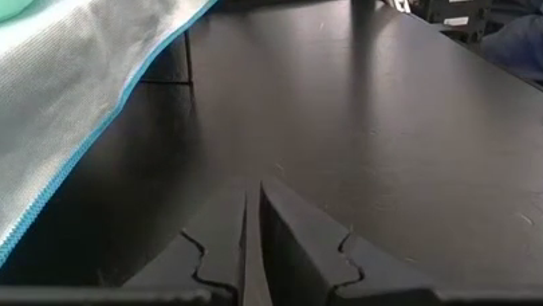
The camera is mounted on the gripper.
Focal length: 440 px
Q1. the depth at the surface at 339,164? (in cm) Just the number.
A1. 34.8

Q2. which of the surface at 24,179 and the surface at 115,26 does the camera see from farther away
A2. surface at 115,26

Q3. Where along the depth axis is the surface at 322,246, counting from the camera? (in cm) Just the number.
A3. 7.3

Q4. Which of the surface at 244,7 and the surface at 197,59 is the camera farther from?
A4. surface at 244,7

Q5. I want to know how far the surface at 63,226 is from the camera. (in cm) Just the number.
A5. 28.7

